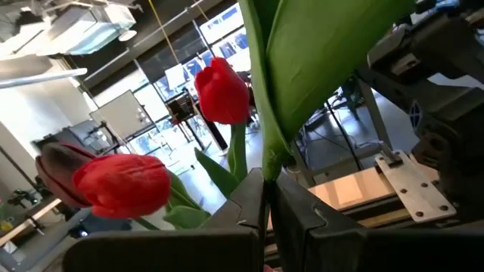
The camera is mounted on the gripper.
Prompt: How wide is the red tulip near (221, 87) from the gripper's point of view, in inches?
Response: 1.3 in

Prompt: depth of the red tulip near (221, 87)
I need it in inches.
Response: 6.2 in

